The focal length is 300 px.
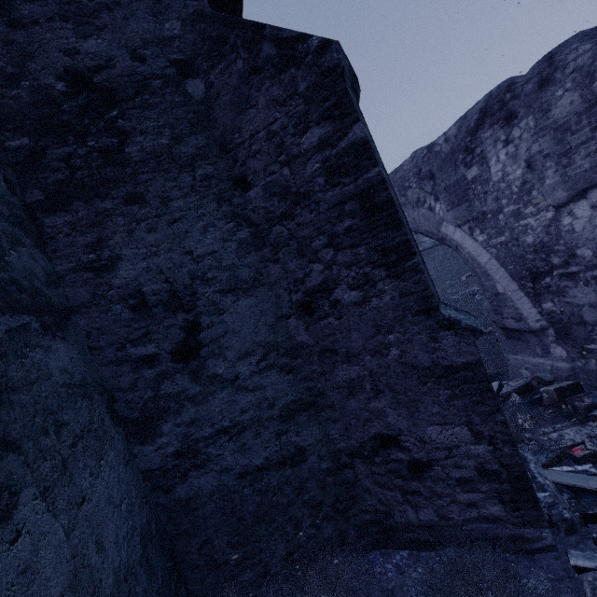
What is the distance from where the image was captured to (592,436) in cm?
365

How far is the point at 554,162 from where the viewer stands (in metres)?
3.54

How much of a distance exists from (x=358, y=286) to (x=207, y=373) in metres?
1.80

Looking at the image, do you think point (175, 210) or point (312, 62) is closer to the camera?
point (312, 62)

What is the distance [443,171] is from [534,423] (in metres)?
4.14

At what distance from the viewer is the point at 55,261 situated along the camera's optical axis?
2875 mm

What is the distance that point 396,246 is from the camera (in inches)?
109

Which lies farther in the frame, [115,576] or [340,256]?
[340,256]

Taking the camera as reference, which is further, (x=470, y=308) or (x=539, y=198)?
(x=470, y=308)

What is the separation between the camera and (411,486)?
309 centimetres

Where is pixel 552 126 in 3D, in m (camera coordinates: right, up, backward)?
(2.93, 1.98, -3.44)

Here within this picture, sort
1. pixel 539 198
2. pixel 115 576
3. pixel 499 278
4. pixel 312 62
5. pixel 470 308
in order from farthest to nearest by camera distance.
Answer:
pixel 470 308 > pixel 499 278 > pixel 539 198 > pixel 312 62 > pixel 115 576

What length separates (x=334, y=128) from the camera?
279 centimetres

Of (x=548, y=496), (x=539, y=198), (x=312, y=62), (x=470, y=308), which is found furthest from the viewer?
(x=470, y=308)

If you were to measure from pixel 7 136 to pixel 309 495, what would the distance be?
472cm

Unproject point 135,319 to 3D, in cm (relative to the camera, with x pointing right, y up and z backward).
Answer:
(-163, -21, -300)

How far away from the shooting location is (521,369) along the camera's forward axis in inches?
199

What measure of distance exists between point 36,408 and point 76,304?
126 cm

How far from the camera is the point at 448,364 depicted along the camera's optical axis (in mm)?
2756

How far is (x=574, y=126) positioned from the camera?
325 cm

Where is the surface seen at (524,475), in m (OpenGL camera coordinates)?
(2.02, -1.58, -2.66)

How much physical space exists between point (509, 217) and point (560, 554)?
12.7ft

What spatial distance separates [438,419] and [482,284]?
3.33m
